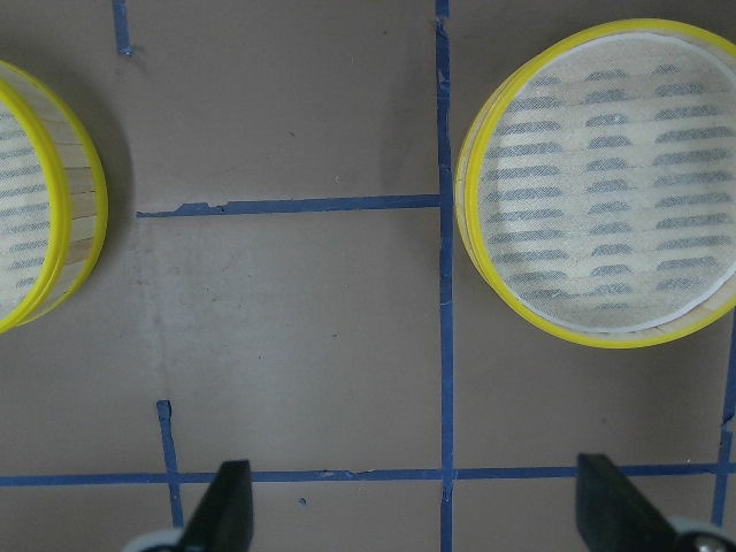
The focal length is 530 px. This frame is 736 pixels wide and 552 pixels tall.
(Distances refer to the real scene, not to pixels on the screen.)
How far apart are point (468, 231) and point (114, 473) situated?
0.38 m

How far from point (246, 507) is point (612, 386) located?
38.9 cm

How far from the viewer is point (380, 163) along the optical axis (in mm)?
419

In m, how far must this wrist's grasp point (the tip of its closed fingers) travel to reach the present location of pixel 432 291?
0.28

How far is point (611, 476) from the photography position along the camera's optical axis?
129mm

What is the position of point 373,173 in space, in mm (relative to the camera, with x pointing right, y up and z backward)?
(2, 81, -421)

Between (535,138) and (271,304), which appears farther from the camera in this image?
(271,304)

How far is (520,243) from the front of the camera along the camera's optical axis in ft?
1.32

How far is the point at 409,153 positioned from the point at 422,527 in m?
0.33

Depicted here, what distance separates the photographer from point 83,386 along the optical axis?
1.527ft

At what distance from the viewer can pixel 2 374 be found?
1.528ft

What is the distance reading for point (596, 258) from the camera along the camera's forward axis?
1.321 ft

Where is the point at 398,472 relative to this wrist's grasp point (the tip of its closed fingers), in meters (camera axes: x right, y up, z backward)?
(0.013, -0.115, -0.310)

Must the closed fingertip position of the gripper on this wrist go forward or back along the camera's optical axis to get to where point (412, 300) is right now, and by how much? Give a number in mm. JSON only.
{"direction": "forward", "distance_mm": 280}

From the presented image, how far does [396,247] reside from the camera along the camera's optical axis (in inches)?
17.00

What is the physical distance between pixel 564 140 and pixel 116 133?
13.47 inches

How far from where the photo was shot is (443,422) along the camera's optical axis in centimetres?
46.0

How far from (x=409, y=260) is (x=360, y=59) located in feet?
0.52

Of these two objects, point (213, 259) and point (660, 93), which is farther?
point (213, 259)

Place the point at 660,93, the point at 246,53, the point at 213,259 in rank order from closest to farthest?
the point at 660,93, the point at 246,53, the point at 213,259

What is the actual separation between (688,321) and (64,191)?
1.486 feet

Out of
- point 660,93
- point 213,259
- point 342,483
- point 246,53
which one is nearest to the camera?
point 660,93

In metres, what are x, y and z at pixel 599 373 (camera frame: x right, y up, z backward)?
(0.192, -0.081, -0.447)

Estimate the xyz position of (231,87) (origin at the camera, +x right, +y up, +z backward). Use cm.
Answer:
(-10.7, 14.5, -41.1)

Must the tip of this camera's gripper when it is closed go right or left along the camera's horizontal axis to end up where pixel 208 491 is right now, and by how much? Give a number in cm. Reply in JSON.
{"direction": "left", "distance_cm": 5.0}

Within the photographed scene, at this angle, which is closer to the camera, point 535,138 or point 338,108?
point 535,138

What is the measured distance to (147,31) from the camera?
405mm
